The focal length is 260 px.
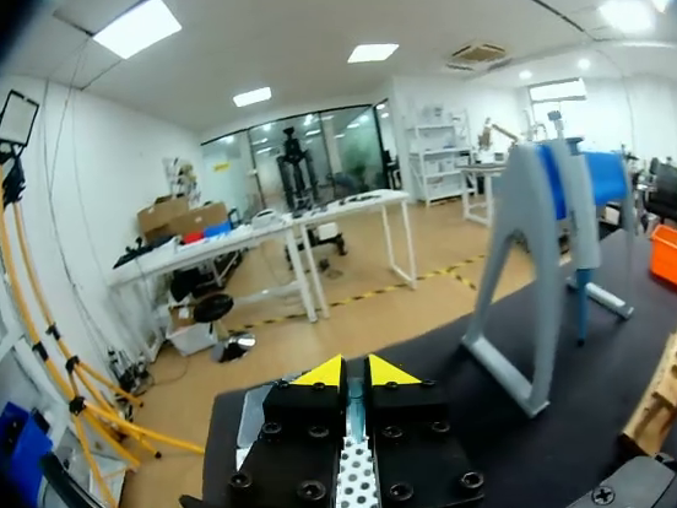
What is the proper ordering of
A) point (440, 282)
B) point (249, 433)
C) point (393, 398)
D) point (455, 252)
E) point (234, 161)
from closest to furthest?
1. point (393, 398)
2. point (249, 433)
3. point (440, 282)
4. point (455, 252)
5. point (234, 161)

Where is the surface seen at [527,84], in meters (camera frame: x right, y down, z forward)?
(4.237, -3.975, 3.802)

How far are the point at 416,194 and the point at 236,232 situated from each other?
12.571 feet

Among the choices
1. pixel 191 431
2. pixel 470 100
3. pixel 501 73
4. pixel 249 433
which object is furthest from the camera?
pixel 470 100

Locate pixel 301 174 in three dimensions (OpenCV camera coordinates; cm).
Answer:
(-44.1, -92.0, 292.3)

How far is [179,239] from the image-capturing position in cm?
171.8

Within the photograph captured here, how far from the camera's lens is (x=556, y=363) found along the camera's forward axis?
235 millimetres

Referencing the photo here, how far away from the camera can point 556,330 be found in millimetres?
175

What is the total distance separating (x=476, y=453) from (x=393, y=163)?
6061 mm

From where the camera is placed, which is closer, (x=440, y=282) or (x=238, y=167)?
(x=440, y=282)

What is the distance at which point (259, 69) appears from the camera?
9.219 feet

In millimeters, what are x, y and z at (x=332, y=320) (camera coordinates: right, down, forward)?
(-42, 482, 1840)

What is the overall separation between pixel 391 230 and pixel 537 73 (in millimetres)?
4479

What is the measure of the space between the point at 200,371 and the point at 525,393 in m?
1.886

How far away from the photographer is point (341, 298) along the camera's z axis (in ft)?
6.944

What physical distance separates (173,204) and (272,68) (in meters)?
2.273

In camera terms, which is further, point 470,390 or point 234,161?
point 234,161

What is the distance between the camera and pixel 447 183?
14.196ft

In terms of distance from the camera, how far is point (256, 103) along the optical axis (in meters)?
4.320

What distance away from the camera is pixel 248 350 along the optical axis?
5.535ft

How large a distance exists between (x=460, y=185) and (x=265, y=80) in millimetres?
3863

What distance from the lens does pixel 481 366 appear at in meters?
0.287
